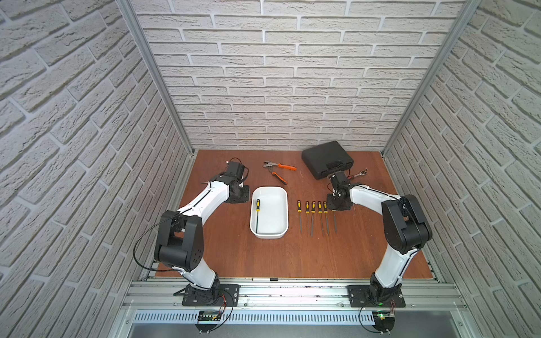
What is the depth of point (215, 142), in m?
1.230
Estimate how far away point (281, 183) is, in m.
1.069
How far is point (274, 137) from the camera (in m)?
1.197
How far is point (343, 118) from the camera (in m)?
1.101
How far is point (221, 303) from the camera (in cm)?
73.1
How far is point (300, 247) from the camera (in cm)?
87.3
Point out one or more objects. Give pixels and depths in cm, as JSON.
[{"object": "orange black pliers", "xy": [270, 164], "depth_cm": 115.0}, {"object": "aluminium front rail frame", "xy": [299, 294], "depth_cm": 77.4}, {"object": "black plastic tool case", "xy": [322, 160], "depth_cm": 112.7}]
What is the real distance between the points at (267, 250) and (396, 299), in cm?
50.7
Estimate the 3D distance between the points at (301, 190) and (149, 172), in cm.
70.2
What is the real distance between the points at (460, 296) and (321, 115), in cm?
94.9
